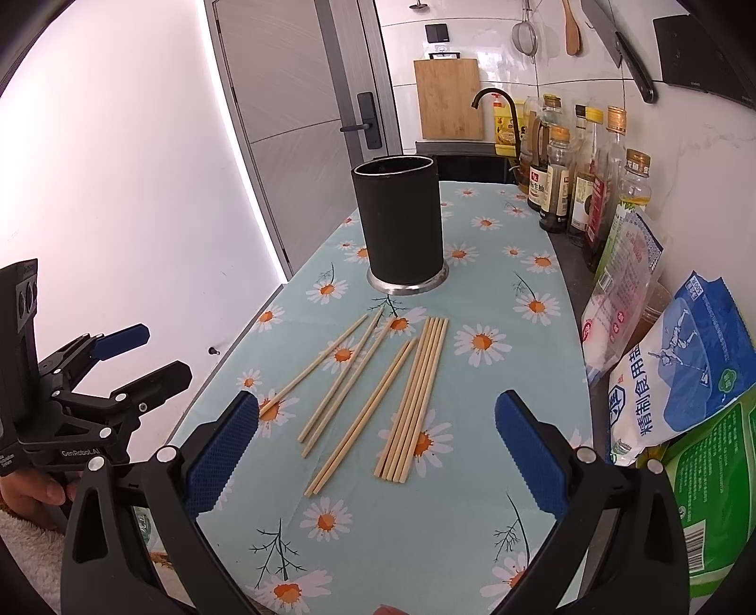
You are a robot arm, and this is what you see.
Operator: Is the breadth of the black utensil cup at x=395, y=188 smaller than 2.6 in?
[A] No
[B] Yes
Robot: [A] No
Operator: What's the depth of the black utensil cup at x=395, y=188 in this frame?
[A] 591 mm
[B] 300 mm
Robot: [B] 300 mm
